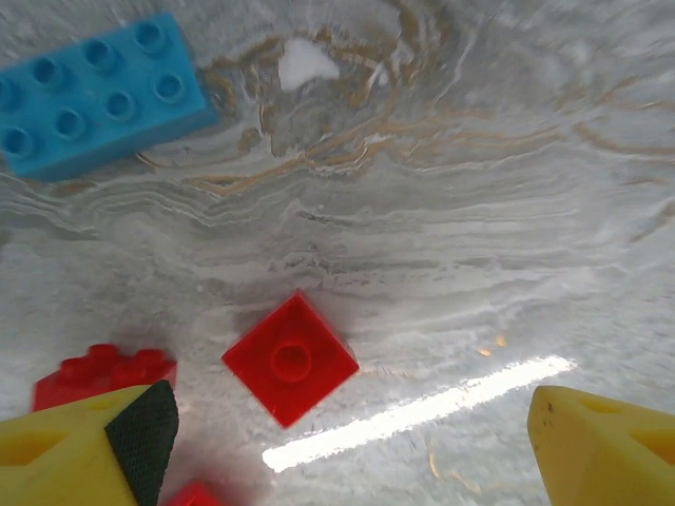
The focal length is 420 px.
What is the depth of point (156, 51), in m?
0.12
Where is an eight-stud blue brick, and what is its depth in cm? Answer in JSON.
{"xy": [95, 95], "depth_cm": 12.7}
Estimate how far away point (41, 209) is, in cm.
14.6
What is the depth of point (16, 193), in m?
0.14
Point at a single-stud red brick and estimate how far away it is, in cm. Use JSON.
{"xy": [290, 358], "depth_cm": 13.4}
